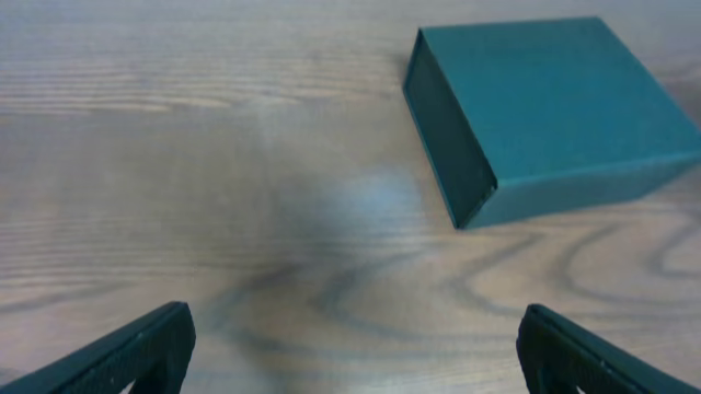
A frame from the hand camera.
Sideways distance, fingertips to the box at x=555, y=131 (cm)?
right: 16.2 cm

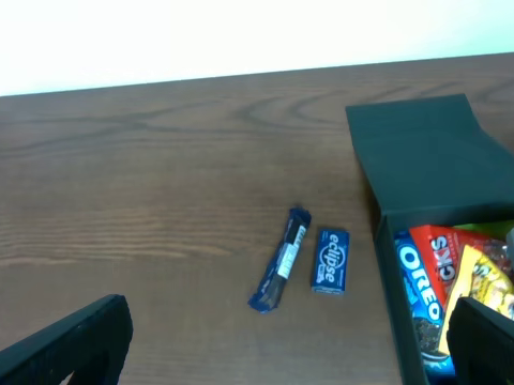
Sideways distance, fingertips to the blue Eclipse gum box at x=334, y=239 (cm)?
right: 6.2 cm

